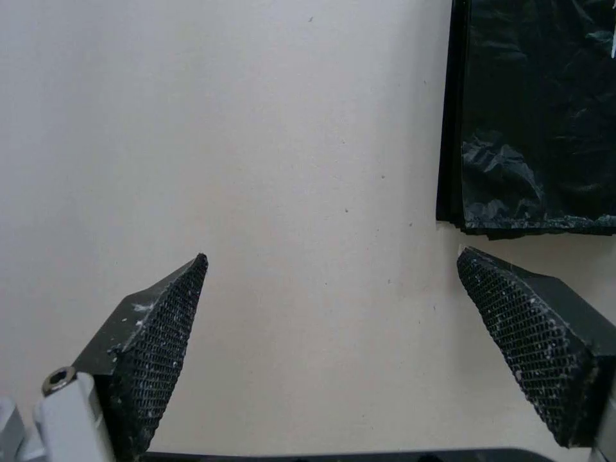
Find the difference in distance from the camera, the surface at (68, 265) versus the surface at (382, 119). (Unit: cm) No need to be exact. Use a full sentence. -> With the surface at (382, 119) set to zero depth, the surface at (68, 265) sits at 12 cm.
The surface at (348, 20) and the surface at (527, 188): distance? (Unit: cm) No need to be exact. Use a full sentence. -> A string stretched from the surface at (348, 20) to the surface at (527, 188) would measure 32 cm.
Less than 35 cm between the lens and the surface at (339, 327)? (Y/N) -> N.
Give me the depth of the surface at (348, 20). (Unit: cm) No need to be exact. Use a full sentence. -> The surface at (348, 20) sits 49 cm from the camera.
